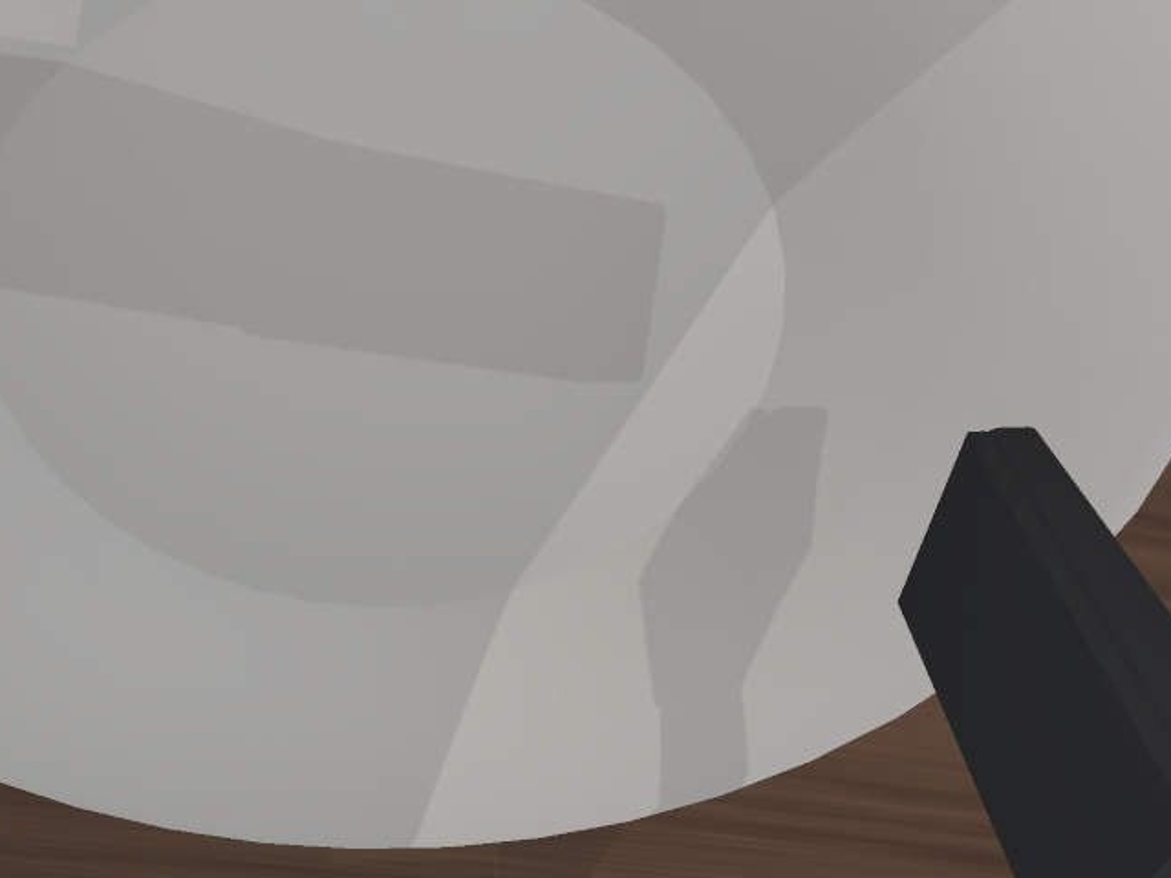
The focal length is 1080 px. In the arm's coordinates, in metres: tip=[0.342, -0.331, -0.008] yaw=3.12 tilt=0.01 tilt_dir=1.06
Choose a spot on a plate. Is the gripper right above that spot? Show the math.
Plate: at (401, 372)
Where the gripper would land: (339, 353)
Error right in the picture ~ 0.006 m
Error up in the picture ~ -0.003 m
Picture right, in the arm's axes = (cos(yaw), sin(yaw)) = (cos(3.12), sin(3.12)) = (-1.000, 0.022)
Picture up, in the arm's axes = (-sin(yaw), cos(yaw)) = (-0.022, -1.000)
Move = error right * picture right + error up * picture up = 0.006 * (-1.000, 0.022) + (-0.003) * (-0.022, -1.000) = (-0.006, 0.003) m
Target = tip + move = (0.342, -0.331) + (-0.006, 0.003) = (0.336, -0.328) m
Length of the move = sqrt((-0.006)**2 + 0.003**2) = 0.007 m
Lined up (within 0.02 m)? 0.007 < 0.02, so yes
